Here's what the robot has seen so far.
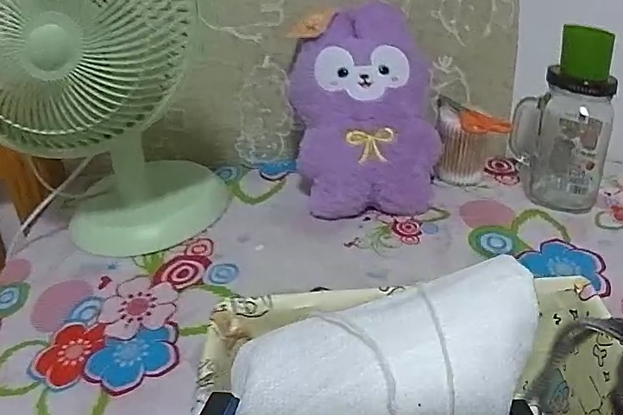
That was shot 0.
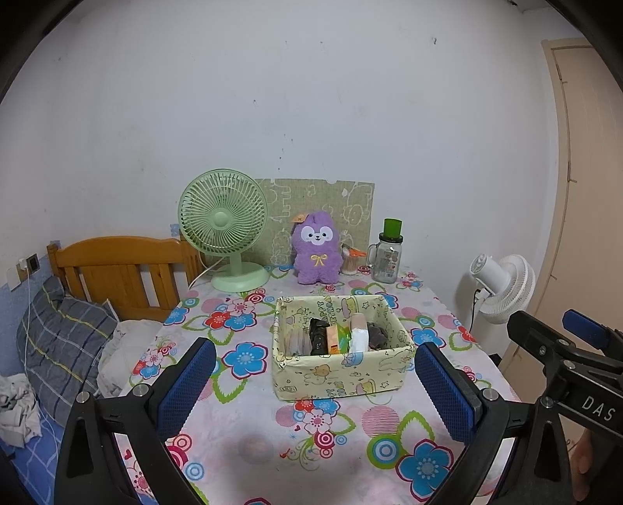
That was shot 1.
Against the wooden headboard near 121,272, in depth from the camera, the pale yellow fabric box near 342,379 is closer.
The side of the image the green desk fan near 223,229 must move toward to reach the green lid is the right.
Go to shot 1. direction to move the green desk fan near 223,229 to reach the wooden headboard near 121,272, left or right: left
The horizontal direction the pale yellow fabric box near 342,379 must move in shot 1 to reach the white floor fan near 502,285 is right.
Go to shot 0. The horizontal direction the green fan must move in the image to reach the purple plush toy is right.
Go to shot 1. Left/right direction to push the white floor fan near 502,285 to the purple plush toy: left.
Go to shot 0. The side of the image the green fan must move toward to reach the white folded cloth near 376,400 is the right.
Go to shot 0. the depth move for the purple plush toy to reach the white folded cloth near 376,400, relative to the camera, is closer
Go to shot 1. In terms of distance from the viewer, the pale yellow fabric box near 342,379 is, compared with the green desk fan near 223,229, closer.
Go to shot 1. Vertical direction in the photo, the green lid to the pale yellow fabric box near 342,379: down.
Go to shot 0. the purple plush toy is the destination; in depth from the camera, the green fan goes farther
